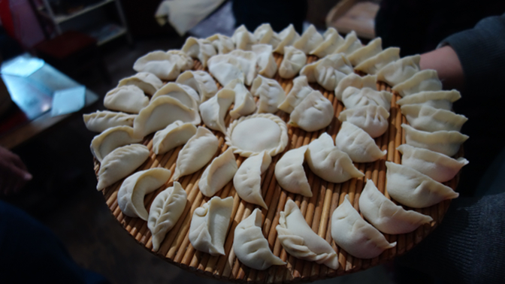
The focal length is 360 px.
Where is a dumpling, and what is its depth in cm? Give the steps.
Pixel: (415, 187)
Endpoints: (385, 176), (455, 197)
Span in the image = sqrt((455 - 385)**2 + (197 - 176)**2) = 73 px
Actual span ~ 7.5 cm
Depth = focal length * actual span / span in the image = 360 * 7.5 / 73 = 37.0 cm
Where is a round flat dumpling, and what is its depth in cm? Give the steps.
Pixel: (258, 134)
Endpoints: (226, 137), (287, 132)
Span in the image = sqrt((287 - 226)**2 + (137 - 132)**2) = 61 px
Actual span ~ 7.6 cm
Depth = focal length * actual span / span in the image = 360 * 7.6 / 61 = 44.9 cm
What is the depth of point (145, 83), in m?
0.504
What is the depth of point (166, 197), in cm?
38.6
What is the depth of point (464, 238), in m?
0.379
